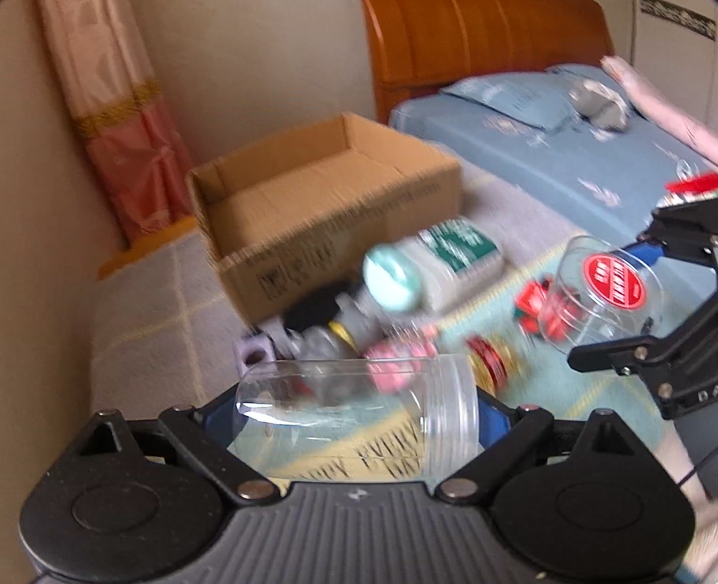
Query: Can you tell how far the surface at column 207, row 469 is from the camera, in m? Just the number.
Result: 0.063
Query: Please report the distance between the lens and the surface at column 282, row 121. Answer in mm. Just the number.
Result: 1099
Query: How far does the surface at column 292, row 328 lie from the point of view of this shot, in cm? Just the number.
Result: 28.4
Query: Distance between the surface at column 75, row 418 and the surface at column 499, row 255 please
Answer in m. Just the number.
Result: 0.498
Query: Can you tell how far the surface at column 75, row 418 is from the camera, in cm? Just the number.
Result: 28.9
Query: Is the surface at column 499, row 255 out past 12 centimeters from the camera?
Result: Yes
